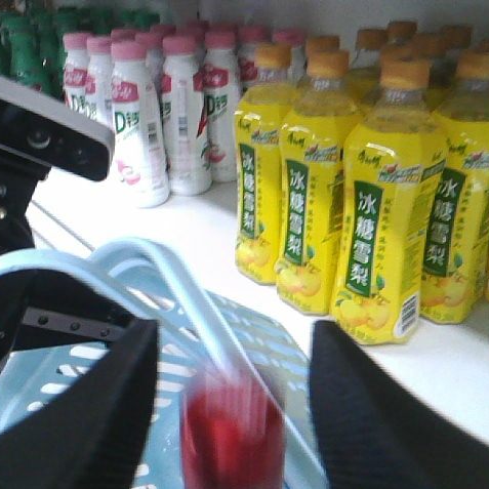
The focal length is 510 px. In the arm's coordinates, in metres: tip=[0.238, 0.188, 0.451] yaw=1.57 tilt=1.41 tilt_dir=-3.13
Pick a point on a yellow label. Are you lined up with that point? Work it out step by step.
Yellow label: at (312, 138)
Spot straight below the gripper: (244, 398)
Error right in the picture ≈ 0.050 m
Error up in the picture ≈ 0.257 m
Picture right, in the arm's axes = (cos(yaw), sin(yaw)) = (cos(1.57), sin(1.57)) = (0.001, 1.000)
Picture up, in the arm's axes = (-sin(yaw), cos(yaw)) = (-1.000, 0.001)
Move = error right * picture right + error up * picture up = 0.050 * (0.001, 1.000) + 0.257 * (-1.000, 0.001) = (-0.257, 0.050) m
Target = tip + move = (0.238, 0.188) + (-0.257, 0.050) = (-0.019, 0.238) m
Length of the move = sqrt((-0.257)^2 + 0.050^2) = 0.262 m
Lined up (within 0.02 m)? 0.262 >= 0.02, so no
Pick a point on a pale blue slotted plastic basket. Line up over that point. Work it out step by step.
Pale blue slotted plastic basket: at (136, 272)
Spot straight below the gripper: (244, 398)
Error right in the picture ≈ -0.050 m
Error up in the picture ≈ 0.104 m
Picture right, in the arm's axes = (cos(yaw), sin(yaw)) = (cos(1.57), sin(1.57)) = (0.001, 1.000)
Picture up, in the arm's axes = (-sin(yaw), cos(yaw)) = (-1.000, 0.001)
Move = error right * picture right + error up * picture up = -0.050 * (0.001, 1.000) + 0.104 * (-1.000, 0.001) = (-0.104, -0.050) m
Target = tip + move = (0.238, 0.188) + (-0.104, -0.050) = (0.134, 0.138) m
Length of the move = sqrt((-0.104)^2 + (-0.050)^2) = 0.115 m
Lined up before moving (within 0.02 m)? 0.115 >= 0.02, so no
